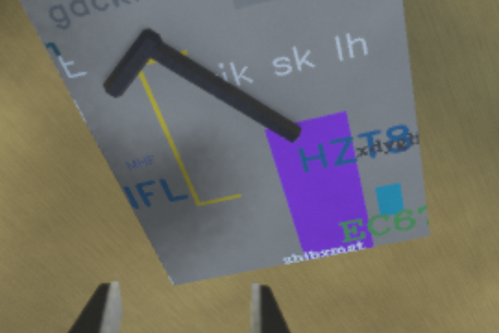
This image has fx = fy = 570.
Please report the distance between the fingertips and the book.
=> 4in.
Please report the distance between the fingertips and the hex key.
=> 3in.
Please report the distance between the fingertips and the spot at pixel (95, 265).
=> 6in.
